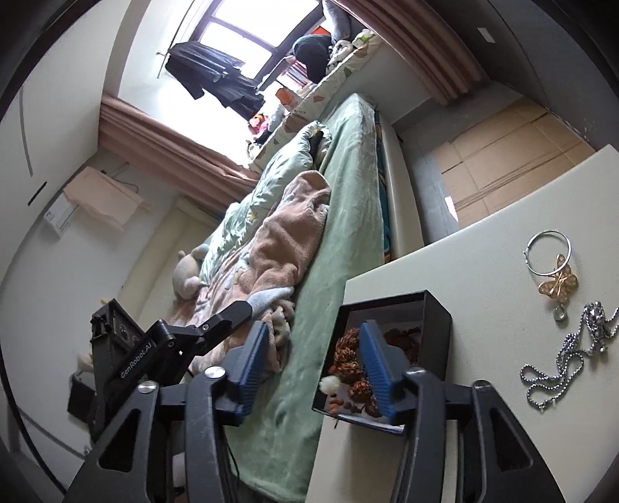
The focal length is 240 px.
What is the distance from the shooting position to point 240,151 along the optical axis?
2005mm

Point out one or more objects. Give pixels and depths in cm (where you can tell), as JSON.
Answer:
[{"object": "box", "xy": [439, 329], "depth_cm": 17.4}, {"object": "gold butterfly charm", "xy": [557, 277]}, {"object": "silver chain", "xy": [561, 360]}]

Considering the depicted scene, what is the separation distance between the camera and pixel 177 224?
7.024 feet

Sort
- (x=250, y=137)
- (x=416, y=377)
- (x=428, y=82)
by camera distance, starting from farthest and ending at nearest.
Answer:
(x=250, y=137)
(x=428, y=82)
(x=416, y=377)

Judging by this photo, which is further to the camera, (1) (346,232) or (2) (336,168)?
(2) (336,168)

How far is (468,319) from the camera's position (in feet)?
0.59

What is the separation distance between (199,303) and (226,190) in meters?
1.19

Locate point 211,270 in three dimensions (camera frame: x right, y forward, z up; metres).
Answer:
(-0.576, 1.265, -0.023)

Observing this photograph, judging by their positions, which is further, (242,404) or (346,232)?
(346,232)

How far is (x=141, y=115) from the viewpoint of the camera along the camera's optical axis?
1.38m

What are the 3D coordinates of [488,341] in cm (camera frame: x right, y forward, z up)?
(14.8, 15.4, -6.3)

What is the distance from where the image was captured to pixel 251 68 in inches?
71.83

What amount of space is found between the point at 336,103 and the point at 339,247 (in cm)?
137.2

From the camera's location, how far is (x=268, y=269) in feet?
1.63

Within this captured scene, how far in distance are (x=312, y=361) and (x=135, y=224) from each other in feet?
7.74

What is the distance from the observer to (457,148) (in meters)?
0.89

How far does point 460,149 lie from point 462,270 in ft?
3.35

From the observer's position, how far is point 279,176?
0.81 m
